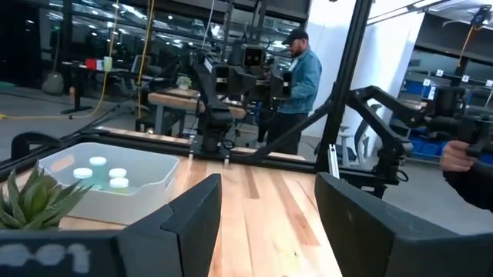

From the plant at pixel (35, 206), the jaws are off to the right as seen in the photo.
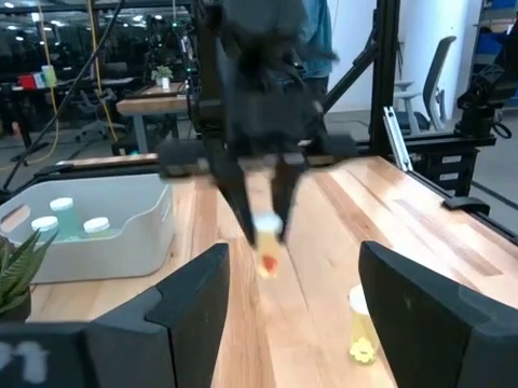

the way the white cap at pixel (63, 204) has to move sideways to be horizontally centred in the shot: right.
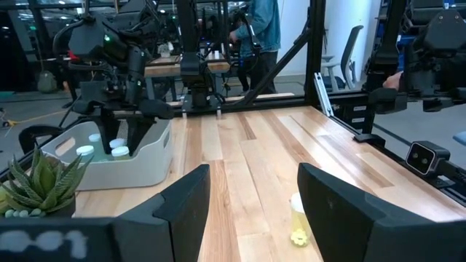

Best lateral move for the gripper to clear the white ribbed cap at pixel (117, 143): right.
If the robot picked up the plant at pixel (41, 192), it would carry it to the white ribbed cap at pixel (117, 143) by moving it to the right in the frame.
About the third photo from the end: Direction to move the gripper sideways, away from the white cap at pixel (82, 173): right.
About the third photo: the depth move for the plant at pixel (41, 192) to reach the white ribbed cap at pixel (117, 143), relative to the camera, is farther
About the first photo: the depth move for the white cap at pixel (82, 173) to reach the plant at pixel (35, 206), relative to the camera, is closer
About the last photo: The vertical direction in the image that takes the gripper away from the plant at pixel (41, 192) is up.
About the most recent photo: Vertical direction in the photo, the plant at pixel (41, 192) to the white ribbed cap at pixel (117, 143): up.
